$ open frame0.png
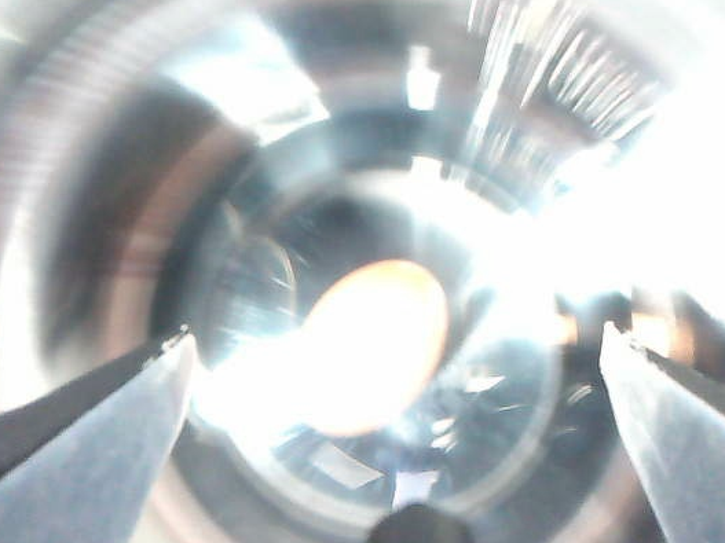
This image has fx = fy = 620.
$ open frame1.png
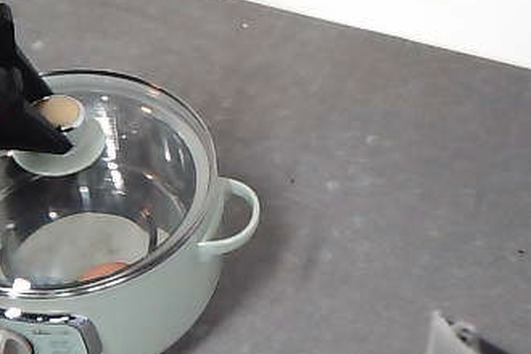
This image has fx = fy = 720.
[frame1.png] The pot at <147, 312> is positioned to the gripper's left.
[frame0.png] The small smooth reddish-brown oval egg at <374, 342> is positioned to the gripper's left.
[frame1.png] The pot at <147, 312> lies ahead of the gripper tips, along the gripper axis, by 34.5 cm.
